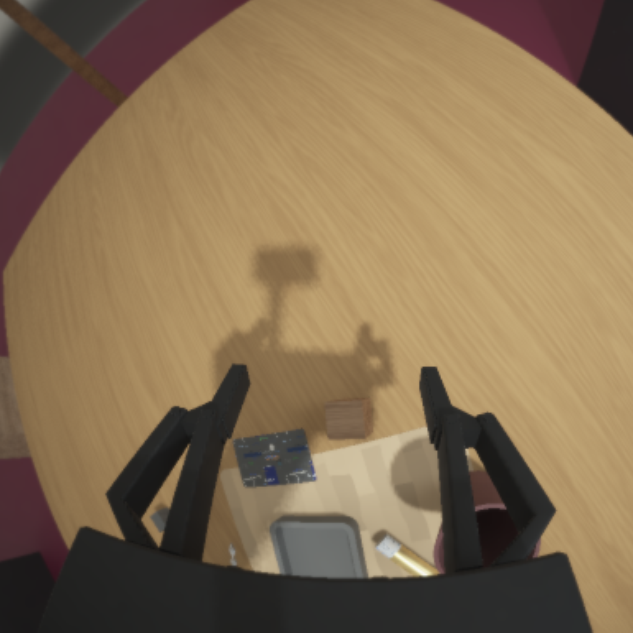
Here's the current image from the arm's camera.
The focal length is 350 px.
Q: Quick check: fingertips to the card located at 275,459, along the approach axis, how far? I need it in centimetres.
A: 8.2
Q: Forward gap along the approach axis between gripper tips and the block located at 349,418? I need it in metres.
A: 0.076
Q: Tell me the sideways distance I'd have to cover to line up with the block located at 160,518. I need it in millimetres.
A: left 232
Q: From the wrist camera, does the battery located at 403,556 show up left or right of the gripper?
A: right
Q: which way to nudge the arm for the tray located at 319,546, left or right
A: left
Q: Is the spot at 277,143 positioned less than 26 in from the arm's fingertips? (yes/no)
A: yes
